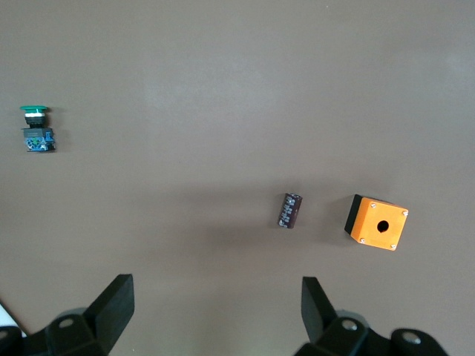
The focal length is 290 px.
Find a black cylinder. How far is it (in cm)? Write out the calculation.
Location: (289, 210)
Edge pixels: (285, 227), (294, 193)
Size in the image = √((294 - 285)² + (227 - 193)²) = 35 px
True size ≈ 6.5 cm
Distance = focal length · true size / size in the image = 290 · 6.5 / 35 = 53.9 cm
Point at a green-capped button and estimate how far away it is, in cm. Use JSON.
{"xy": [38, 130], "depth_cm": 49.2}
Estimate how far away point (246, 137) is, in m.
0.532
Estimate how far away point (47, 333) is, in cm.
10.1
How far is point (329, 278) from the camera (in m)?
0.586
